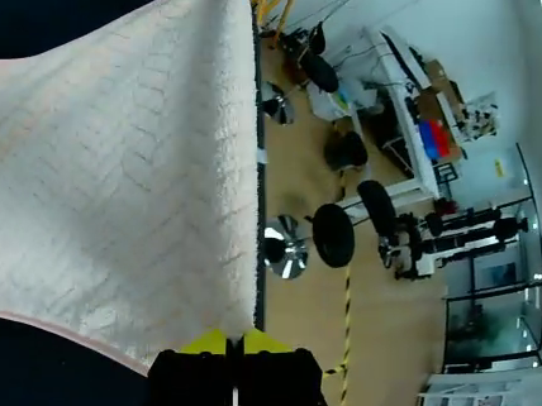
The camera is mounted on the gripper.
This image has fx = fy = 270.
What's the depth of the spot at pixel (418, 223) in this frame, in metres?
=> 2.282 m
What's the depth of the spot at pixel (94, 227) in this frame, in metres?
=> 0.170 m
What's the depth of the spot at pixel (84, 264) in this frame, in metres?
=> 0.163 m
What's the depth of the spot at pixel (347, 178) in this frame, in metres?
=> 2.060 m
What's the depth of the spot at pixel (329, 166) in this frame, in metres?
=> 1.925 m
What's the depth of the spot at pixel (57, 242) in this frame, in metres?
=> 0.163 m
